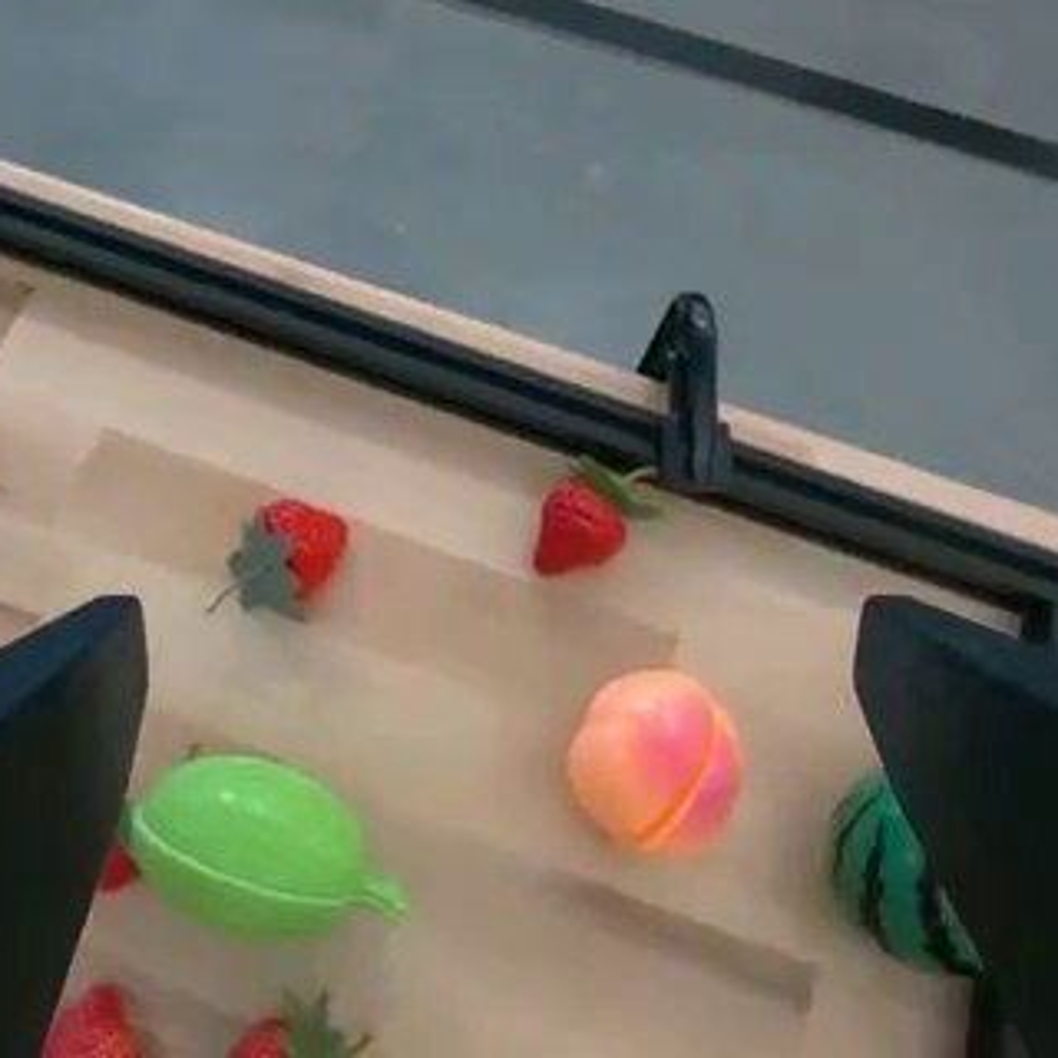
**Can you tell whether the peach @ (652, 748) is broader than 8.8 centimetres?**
no

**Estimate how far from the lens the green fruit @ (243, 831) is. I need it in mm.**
307

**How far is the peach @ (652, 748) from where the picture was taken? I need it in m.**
0.32

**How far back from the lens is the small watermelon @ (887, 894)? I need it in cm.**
30

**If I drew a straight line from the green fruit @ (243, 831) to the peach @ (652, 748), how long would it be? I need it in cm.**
12

